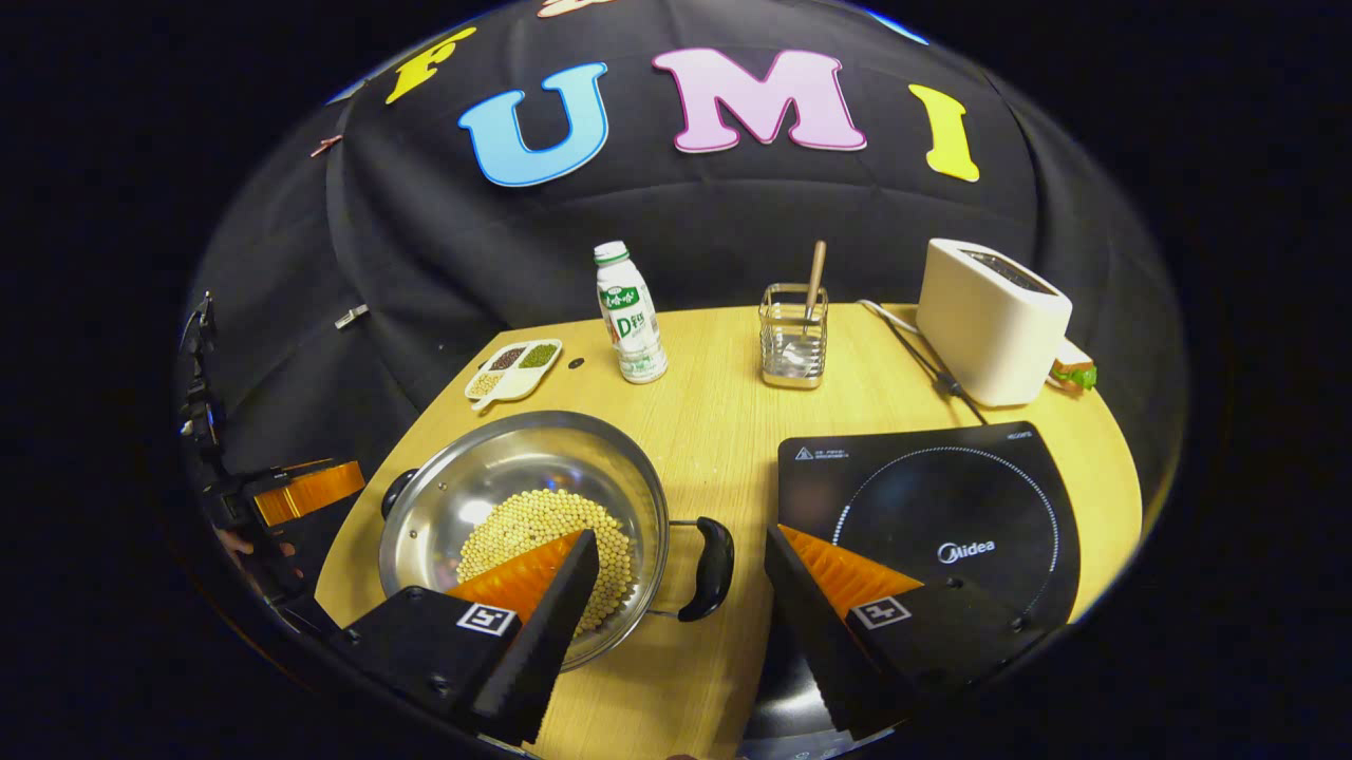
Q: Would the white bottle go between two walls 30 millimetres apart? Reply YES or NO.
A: NO
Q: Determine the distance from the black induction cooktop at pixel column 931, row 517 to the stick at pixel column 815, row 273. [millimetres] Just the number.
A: 350
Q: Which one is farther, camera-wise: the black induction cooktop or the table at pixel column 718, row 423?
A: table
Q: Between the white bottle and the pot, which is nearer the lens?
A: pot
